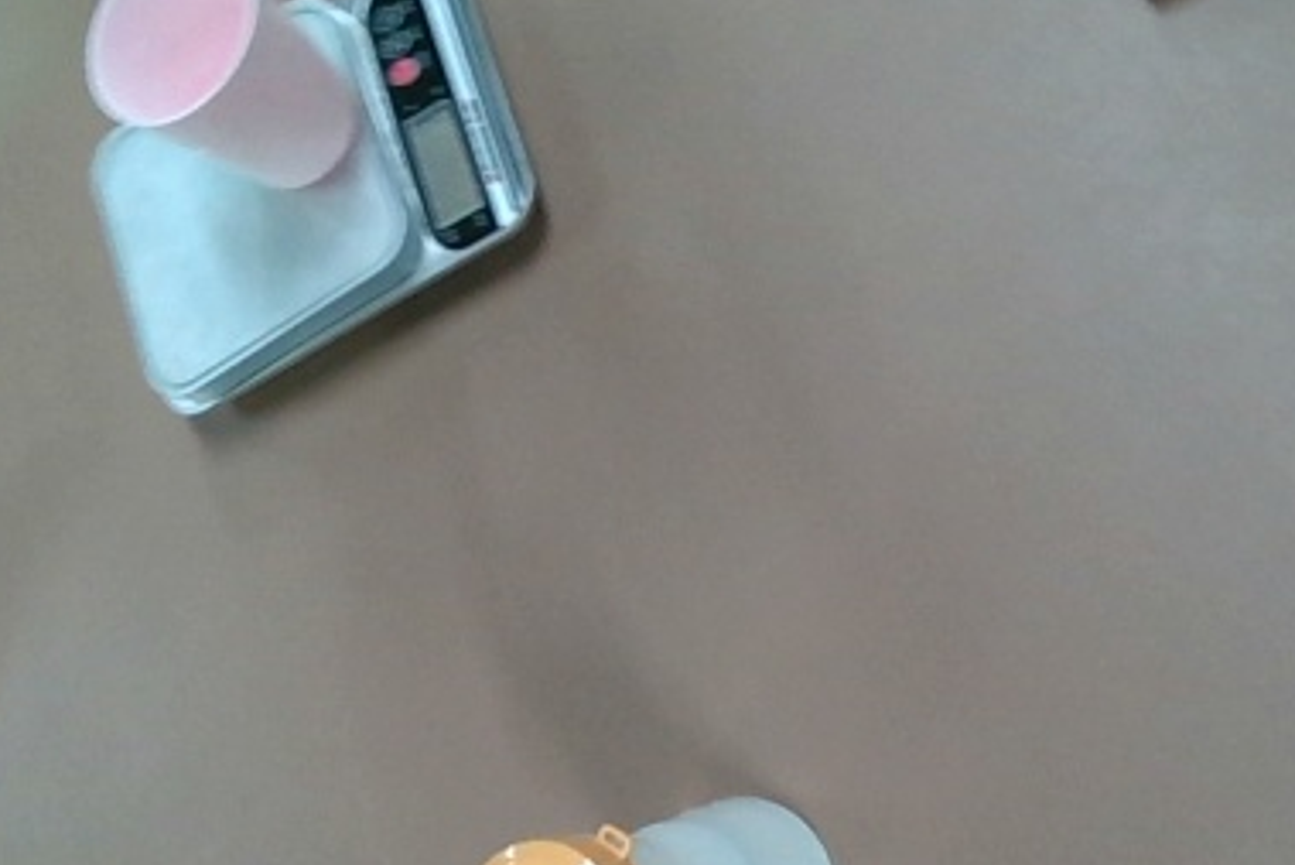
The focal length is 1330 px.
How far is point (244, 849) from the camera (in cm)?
58.8
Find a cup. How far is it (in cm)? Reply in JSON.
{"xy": [196, 49], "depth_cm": 49.9}
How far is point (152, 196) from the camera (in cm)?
60.2
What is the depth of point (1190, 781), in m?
0.44
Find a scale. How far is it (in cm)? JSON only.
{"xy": [240, 275], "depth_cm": 57.5}
